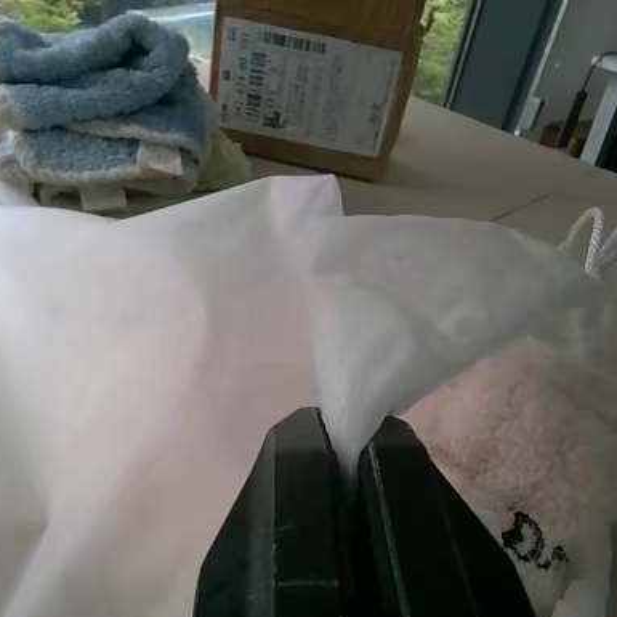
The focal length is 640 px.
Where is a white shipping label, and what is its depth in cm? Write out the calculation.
Position in the image: (297, 87)
Edge pixels: (219, 71), (389, 105)
Size in the image = sqrt((389 - 219)**2 + (105 - 71)**2) = 173 px
Actual size ~ 12.1 cm
Distance = focal length * actual size / size in the image = 640 * 12.1 / 173 = 44.8 cm
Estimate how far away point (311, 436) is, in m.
0.079
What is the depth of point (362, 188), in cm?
45.8
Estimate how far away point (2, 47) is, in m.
0.331
